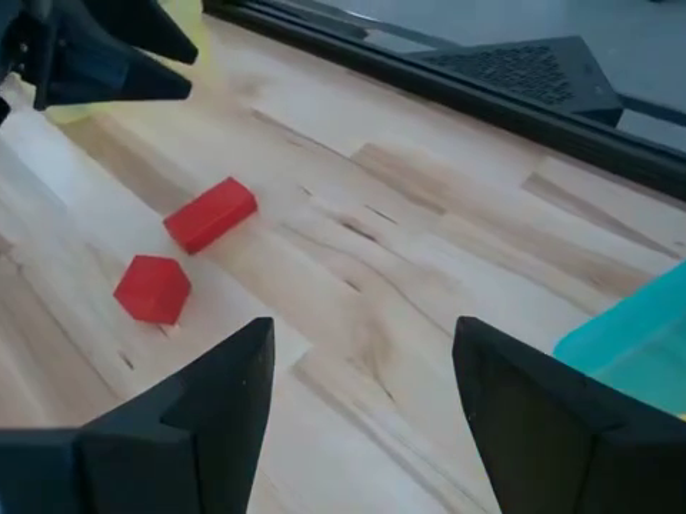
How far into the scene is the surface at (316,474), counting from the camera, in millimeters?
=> 225 millimeters.
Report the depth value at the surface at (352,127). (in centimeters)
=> 39.0 centimeters.
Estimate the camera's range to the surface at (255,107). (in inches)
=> 16.7 inches.
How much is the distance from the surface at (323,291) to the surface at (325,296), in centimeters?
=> 0.3 centimeters.
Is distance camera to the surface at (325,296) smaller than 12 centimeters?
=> No.
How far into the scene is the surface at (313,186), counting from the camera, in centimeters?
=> 35.1 centimeters.
